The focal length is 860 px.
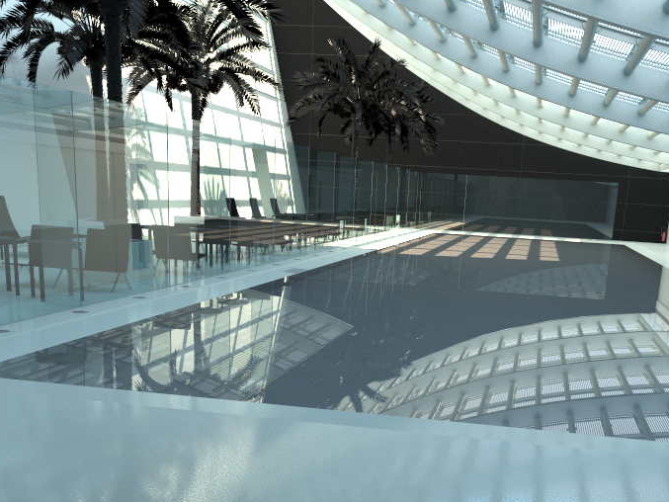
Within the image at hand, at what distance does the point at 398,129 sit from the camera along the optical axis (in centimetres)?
3966

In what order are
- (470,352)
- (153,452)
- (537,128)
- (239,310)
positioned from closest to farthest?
(153,452) → (470,352) → (239,310) → (537,128)

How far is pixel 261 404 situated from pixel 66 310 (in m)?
5.18

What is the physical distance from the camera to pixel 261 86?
42.1 metres

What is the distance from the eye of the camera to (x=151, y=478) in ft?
16.1

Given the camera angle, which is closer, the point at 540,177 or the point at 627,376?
the point at 627,376

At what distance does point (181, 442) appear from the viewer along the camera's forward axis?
5668mm

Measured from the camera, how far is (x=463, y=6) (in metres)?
19.1

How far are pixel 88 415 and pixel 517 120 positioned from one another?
32.5 metres

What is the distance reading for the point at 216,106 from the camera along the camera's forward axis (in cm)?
3578

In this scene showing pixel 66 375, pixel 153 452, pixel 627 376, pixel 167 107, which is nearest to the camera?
pixel 153 452

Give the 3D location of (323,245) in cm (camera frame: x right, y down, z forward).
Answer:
(-29, -12, 2447)

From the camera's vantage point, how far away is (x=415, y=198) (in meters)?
41.4

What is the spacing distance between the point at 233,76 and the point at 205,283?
12123mm

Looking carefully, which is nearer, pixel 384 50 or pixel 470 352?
pixel 470 352

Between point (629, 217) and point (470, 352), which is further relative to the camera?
point (629, 217)

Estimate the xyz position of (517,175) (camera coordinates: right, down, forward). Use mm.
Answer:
(8903, -3604, 43259)

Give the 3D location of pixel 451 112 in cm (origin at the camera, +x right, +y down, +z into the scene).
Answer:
(567, -654, 4384)

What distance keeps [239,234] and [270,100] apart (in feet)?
86.3

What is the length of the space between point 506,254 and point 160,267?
16.2 m

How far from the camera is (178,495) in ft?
15.2

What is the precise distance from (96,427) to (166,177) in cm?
865

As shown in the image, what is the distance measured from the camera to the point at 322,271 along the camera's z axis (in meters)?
19.0
